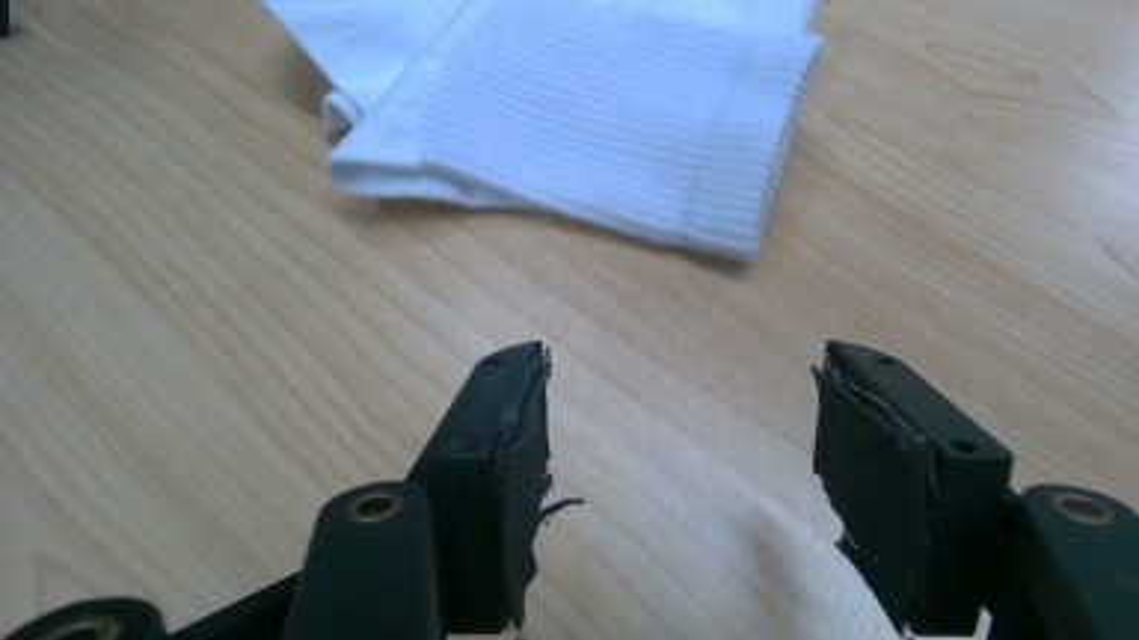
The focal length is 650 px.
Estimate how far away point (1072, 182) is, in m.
0.18
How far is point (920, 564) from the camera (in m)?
0.07
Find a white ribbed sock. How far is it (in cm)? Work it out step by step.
Position in the image: (600, 111)
Endpoints: (395, 80), (786, 148)
Size in the image = √((786 - 395)² + (148 - 80)²) = 397 px
Physical size ≈ 11.7 cm
Depth = focal length · physical size / size in the image = 650 · 11.7 / 397 = 19.2 cm
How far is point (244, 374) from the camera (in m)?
0.17
